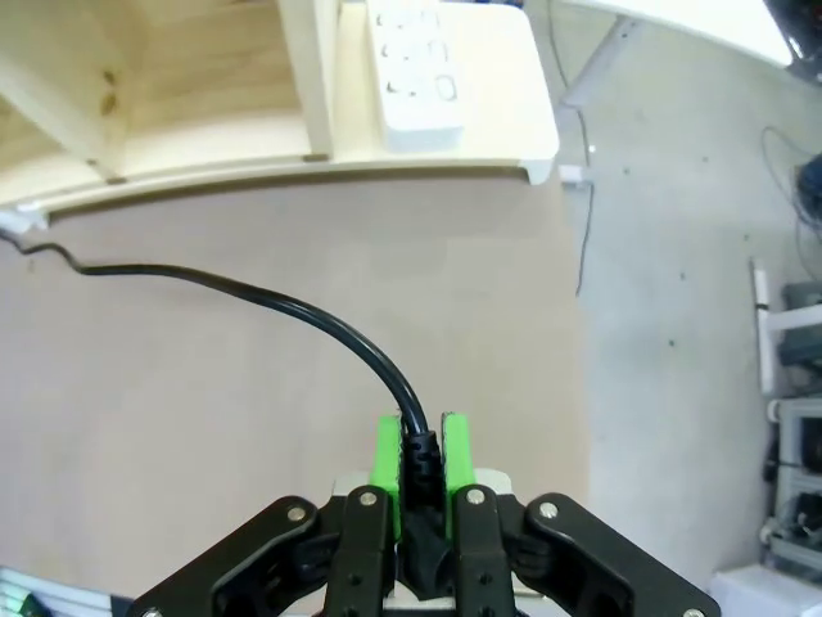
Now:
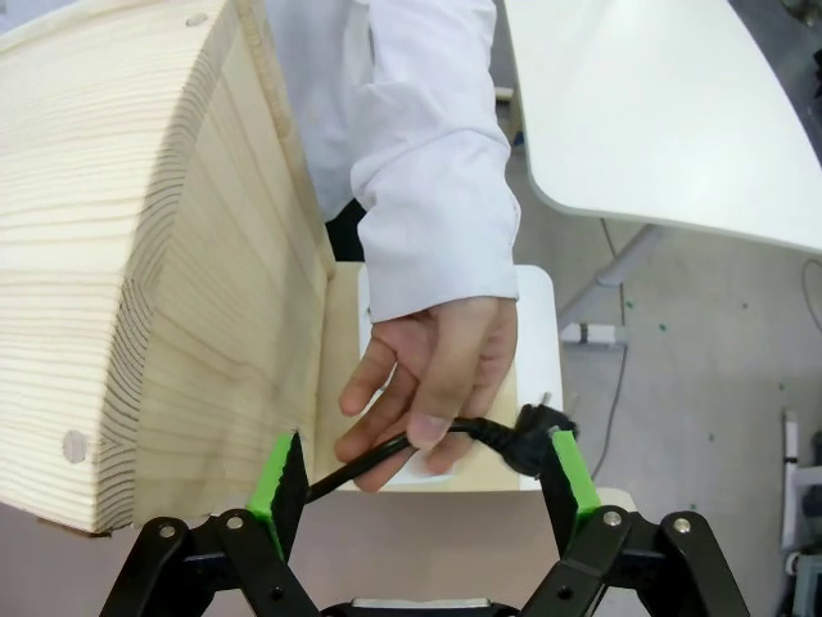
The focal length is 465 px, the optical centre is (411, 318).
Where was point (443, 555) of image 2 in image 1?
[456, 243]
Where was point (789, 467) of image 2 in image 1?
[761, 313]
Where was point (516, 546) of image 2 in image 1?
[524, 236]
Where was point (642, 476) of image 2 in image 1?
[619, 309]
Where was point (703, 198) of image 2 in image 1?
out of view
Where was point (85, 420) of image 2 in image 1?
out of view
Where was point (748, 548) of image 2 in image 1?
[728, 390]
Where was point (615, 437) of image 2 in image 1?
[589, 271]
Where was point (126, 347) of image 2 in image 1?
out of view
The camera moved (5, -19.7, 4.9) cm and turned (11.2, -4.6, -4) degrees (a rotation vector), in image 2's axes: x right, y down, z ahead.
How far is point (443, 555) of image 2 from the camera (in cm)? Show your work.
Match in image 1: (456, 243)
Lens distortion: too large to triangulate
Estimated depth ≈ 38.5 cm
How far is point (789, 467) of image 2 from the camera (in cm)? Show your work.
Match in image 1: (761, 313)
Lens distortion: too large to triangulate
Estimated depth ≈ 121.3 cm
